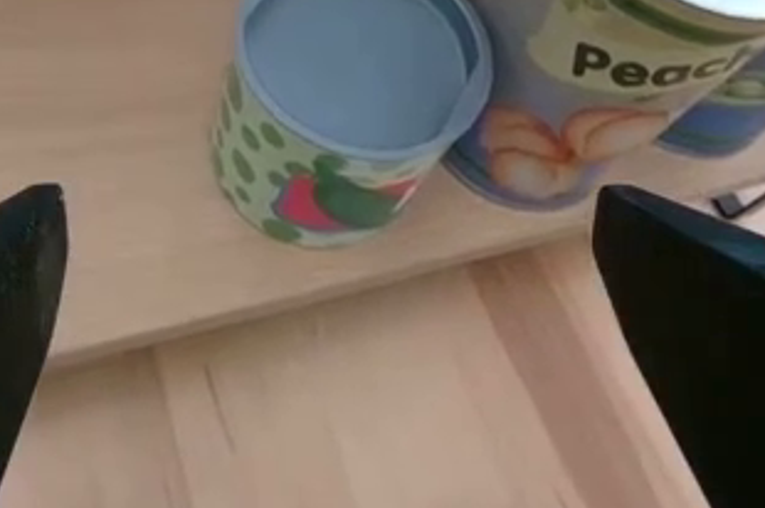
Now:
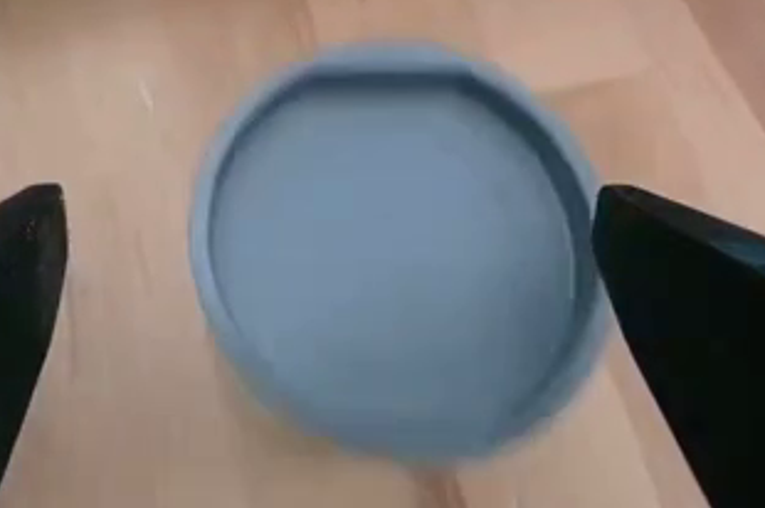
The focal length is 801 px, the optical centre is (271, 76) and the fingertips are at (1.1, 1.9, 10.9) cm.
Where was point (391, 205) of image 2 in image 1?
out of view
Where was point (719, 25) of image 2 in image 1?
[569, 439]
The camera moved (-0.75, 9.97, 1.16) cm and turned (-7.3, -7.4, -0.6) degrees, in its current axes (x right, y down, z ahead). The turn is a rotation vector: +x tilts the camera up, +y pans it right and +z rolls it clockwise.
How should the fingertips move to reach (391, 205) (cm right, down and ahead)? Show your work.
Same point in image 1: out of view, so can't triangulate
Depth ≈ 16.6 cm
Right of the camera = (x - centre x) * depth / focal length = (391 - 271) * 16.6 / 801 = 2.5 cm
Down from the camera = (y - centre y) * depth / focal length = (205 - 76) * 16.6 / 801 = 2.7 cm
From the fingertips = (right, down, depth) - fingertips = (2.5, 2.7, 16.6) - (1.1, 1.9, 10.9) = (1.4, 0.8, 5.7) cm
Between the fingers? no
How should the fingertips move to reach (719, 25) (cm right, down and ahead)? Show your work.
Same point in image 1: (569, 439)
Lens distortion: small
Without the rotation = (569, 439) rotated by (7.3, 7.4, 0.6) degrees = (672, 342)
Disparity in y = 342 - 25 = 317 px
Pixels from centre = 342 - 76 = 266 px
Depth = (focal length * move down - pixels from centre * move ahead) / disparity = (801 * 9.97 - 266 * 1.16) / 317 = (7985.97 - 308.56) / 317 = 7677.41 / 317 = 24.2 cm
Right of the camera ≈ 13.7 cm
Down from the camera ≈ -1.5 cm
From the fingertips = (right, down, depth) - fingertips = (13.7, -1.5, 24.2) - (1.1, 1.9, 10.9) = (12.6, -3.4, 13.3) cm
Between the fingers? no
